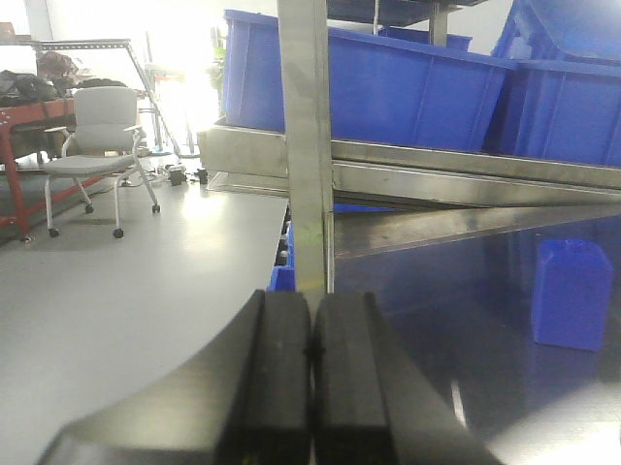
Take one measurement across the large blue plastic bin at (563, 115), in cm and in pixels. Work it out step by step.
Actual size ≈ 14.8 cm
Edge pixels: (559, 159), (568, 62)
Size in pixels = √((568 − 559)² + (159 − 62)²) = 97 px
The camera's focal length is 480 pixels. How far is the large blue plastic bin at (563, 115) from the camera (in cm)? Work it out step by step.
Depth = focal length × actual size ÷ size in pixels = 480 × 14.8 ÷ 97 = 73.2 cm
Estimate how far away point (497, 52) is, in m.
0.93
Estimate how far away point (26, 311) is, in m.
1.96
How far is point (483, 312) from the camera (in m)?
0.42
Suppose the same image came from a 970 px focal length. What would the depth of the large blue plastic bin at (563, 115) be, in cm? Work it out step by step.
Depth = focal length × actual size ÷ size in pixels = 970 × 14.8 ÷ 97 = 148.0 cm
